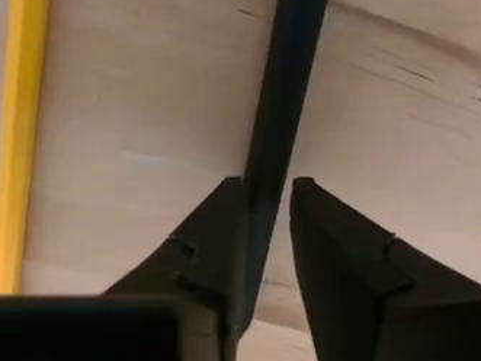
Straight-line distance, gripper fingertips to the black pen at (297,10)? 4.2 cm
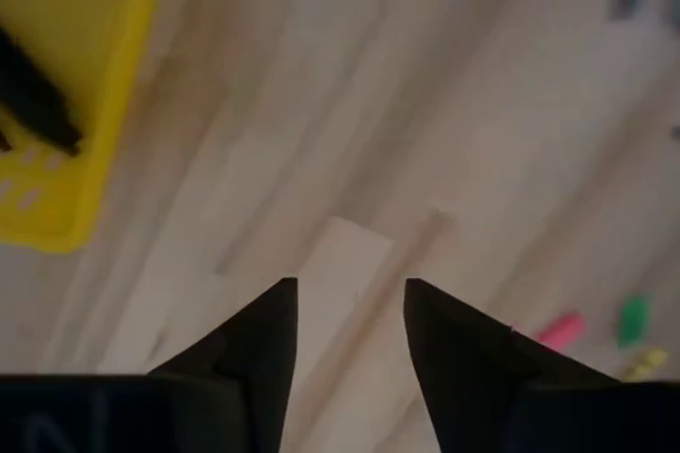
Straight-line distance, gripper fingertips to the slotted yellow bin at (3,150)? 12.2 cm
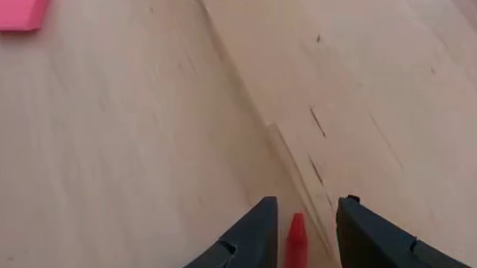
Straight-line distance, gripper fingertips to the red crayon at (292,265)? 2.5 cm
